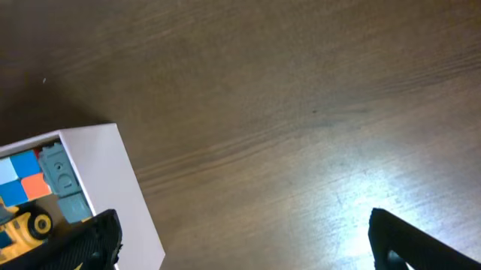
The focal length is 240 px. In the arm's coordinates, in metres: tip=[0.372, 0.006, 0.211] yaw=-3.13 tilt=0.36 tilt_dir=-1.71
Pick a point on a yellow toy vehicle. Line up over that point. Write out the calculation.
Yellow toy vehicle: at (25, 231)
Where the gripper would land: (229, 148)
Error right in the picture ~ -0.229 m
Error up in the picture ~ -0.089 m
Picture right, in the arm's axes = (cos(yaw), sin(yaw)) = (cos(-3.13), sin(-3.13)) = (-1.000, -0.012)
Picture up, in the arm's axes = (-sin(yaw), cos(yaw)) = (0.012, -1.000)
Move = error right * picture right + error up * picture up = -0.229 * (-1.000, -0.012) + (-0.089) * (0.012, -1.000) = (0.228, 0.092) m
New position = tip + move = (0.372, 0.006) + (0.228, 0.092) = (0.600, 0.098) m
Distance to move = sqrt(0.228**2 + 0.092**2) = 0.246 m
Already lined up (within 0.02 m)? 0.246 >= 0.02, so no
